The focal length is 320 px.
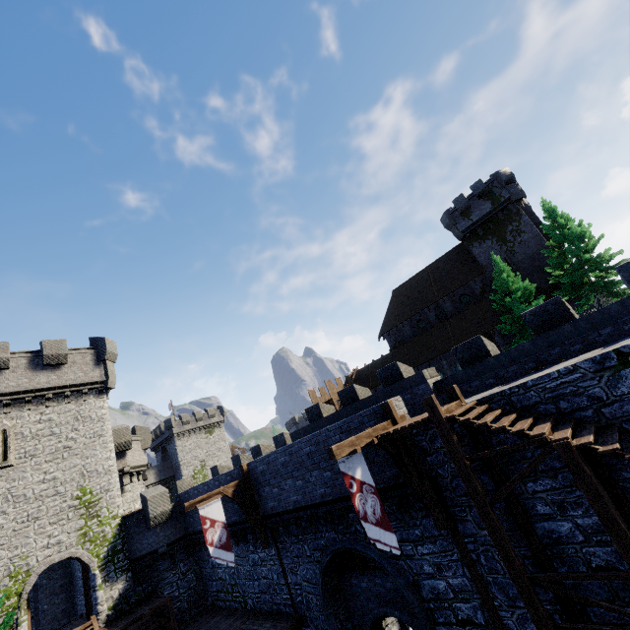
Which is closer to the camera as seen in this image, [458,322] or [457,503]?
[457,503]

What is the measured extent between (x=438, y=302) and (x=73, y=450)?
36912mm

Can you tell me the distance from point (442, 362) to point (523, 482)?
26946mm

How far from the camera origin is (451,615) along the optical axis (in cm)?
999

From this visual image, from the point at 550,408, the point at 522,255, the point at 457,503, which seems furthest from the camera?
the point at 522,255

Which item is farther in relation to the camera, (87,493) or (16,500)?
(87,493)

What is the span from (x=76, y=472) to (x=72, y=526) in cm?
296

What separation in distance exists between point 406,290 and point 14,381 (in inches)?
1575

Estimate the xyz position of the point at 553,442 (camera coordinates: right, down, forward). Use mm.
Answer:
(5130, 2740, 6770)

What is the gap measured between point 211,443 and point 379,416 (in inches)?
2212

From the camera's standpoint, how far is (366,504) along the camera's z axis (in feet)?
28.3

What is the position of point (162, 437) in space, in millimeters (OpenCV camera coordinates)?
(-27505, 22164, 56969)

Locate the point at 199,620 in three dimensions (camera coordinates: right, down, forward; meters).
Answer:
(-6.83, 18.06, 18.61)

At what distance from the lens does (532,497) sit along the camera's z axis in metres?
8.53

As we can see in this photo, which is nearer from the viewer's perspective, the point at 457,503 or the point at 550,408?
the point at 550,408

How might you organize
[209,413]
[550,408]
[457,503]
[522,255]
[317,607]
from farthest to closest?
[209,413]
[522,255]
[317,607]
[457,503]
[550,408]

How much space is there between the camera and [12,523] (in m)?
17.5

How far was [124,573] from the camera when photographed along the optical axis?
63.5 ft

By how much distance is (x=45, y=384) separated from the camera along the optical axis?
21219mm

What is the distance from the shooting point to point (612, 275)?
2448 centimetres

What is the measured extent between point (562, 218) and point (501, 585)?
91.8 ft

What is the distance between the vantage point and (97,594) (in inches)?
710

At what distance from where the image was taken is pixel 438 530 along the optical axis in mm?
9609
